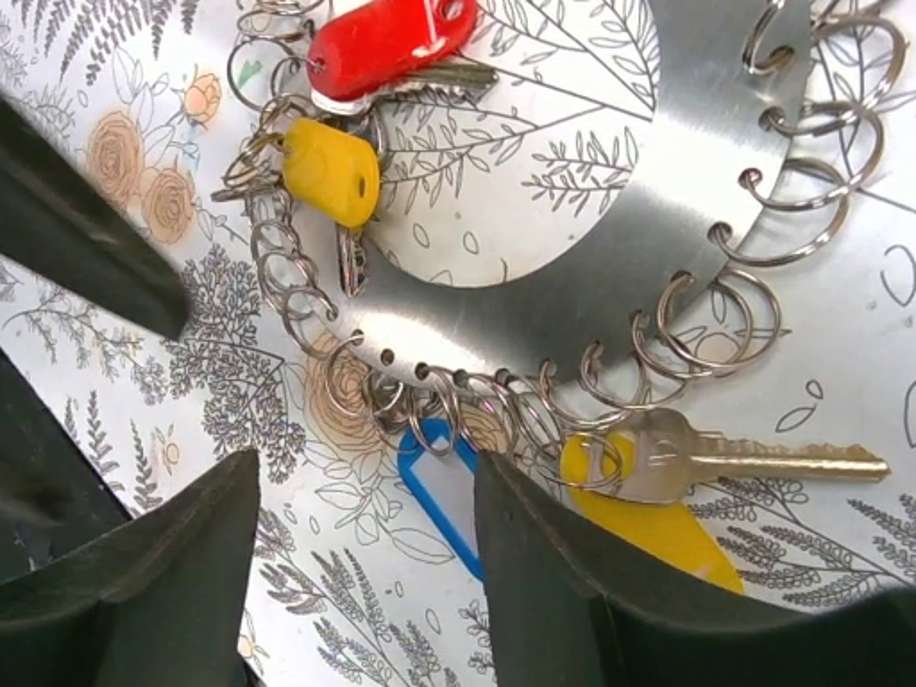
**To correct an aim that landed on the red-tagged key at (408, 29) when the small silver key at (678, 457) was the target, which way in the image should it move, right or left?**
Right.

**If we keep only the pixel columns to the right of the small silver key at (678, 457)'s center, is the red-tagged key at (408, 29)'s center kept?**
No.

